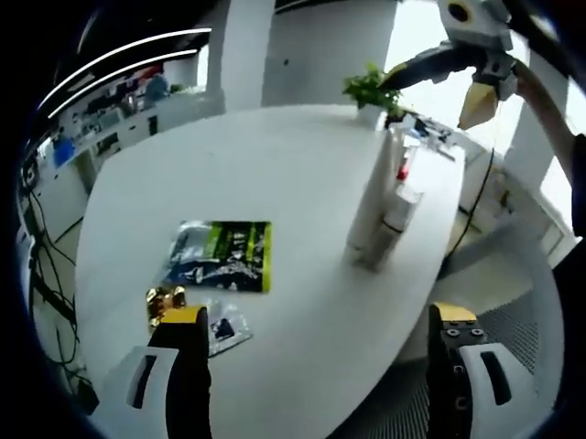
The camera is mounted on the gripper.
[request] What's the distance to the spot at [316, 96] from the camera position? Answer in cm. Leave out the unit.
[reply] 233.4
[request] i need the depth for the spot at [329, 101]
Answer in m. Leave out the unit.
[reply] 2.307
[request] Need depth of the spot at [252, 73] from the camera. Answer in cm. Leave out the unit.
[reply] 197.2
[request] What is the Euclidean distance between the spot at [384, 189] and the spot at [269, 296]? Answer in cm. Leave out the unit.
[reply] 17.0
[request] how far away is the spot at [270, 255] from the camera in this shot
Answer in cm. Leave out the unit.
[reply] 25.3
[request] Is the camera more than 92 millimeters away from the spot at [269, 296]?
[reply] yep
